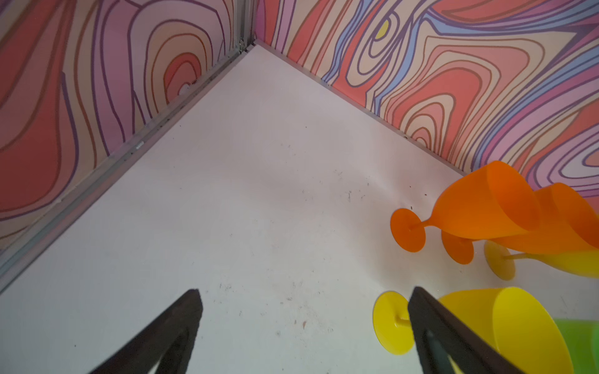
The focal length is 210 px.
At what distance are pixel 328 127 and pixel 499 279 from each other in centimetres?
43.3

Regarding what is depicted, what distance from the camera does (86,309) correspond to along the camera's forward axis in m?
0.224

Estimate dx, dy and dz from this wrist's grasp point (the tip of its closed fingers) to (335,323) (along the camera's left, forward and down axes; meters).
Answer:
(-0.048, 0.195, 0.129)

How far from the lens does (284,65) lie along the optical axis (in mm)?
464

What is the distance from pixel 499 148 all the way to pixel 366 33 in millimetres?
372

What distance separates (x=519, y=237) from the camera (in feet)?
0.973

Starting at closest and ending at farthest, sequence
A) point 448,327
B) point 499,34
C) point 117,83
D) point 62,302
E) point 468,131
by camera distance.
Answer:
point 448,327 < point 62,302 < point 117,83 < point 499,34 < point 468,131

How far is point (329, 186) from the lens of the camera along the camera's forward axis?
1.231 ft

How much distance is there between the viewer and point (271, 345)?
0.846ft

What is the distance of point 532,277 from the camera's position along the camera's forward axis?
43.3cm

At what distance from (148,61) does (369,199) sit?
414mm

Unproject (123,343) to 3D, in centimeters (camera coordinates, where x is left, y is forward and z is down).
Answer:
(18.9, 22.2, 15.9)

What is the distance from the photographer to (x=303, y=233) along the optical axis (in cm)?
32.6

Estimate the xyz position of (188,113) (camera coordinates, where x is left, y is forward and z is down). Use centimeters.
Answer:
(18.9, 34.9, -11.0)

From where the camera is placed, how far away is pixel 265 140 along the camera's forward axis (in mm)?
374

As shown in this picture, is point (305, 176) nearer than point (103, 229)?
No

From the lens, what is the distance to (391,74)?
1.452 feet

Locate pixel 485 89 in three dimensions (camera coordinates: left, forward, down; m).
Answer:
(-0.348, 0.397, -0.167)

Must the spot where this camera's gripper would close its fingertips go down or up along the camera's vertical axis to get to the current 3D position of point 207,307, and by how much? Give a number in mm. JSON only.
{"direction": "down", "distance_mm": 90}

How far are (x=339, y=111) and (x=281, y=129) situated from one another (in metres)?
0.147

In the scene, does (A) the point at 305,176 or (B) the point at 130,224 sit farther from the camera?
(A) the point at 305,176

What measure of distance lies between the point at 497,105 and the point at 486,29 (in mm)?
141

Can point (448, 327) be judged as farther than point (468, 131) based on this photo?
No

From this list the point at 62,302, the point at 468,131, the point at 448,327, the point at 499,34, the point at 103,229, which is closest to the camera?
the point at 448,327

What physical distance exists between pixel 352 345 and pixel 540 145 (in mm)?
522

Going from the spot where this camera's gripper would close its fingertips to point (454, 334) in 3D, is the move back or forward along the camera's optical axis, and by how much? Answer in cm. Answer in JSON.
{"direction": "back", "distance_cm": 2.6}

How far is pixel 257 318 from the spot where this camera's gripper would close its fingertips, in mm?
210
